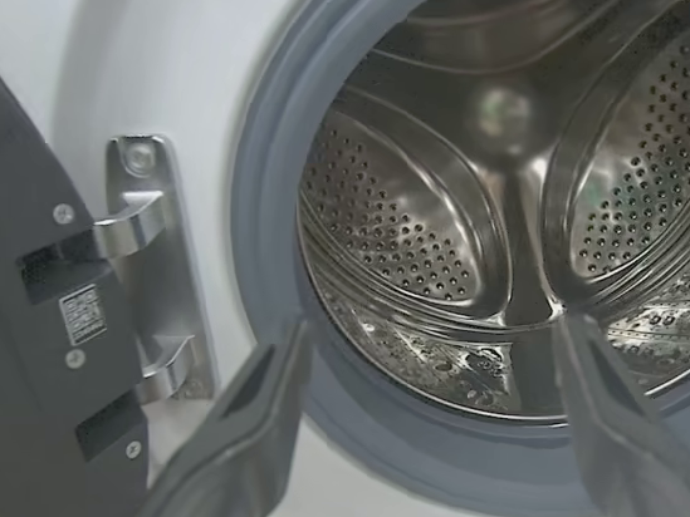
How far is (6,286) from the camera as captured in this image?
240mm

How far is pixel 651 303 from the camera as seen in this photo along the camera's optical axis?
668 millimetres

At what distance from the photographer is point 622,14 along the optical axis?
59.7 cm

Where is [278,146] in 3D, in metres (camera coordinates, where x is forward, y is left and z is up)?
(0.293, 0.029, 0.050)

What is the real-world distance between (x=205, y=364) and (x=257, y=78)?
0.506 ft

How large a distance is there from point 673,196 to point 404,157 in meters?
0.306

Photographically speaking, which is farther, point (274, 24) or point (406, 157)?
point (406, 157)

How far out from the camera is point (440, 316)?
2.455 feet

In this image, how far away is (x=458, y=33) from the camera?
61.5 cm

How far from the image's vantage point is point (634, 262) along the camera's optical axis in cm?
69.2

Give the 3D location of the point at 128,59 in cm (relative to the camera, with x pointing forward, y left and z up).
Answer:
(29.0, 9.2, 8.5)

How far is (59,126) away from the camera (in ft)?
0.955

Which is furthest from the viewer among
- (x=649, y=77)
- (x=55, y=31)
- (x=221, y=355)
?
(x=649, y=77)

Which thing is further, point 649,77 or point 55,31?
point 649,77

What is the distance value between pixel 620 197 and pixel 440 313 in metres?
0.249

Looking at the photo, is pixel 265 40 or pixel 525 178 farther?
pixel 525 178

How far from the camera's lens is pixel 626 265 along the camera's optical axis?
2.284 feet

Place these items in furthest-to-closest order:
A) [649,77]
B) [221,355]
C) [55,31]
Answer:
[649,77] > [221,355] > [55,31]

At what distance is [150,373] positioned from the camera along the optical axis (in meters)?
0.313

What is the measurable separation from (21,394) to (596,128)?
0.588 meters

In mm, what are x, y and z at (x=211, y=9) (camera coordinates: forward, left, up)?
(277, 55, 104)

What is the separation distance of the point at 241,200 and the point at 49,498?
150 mm

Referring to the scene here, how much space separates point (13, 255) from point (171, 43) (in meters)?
0.110
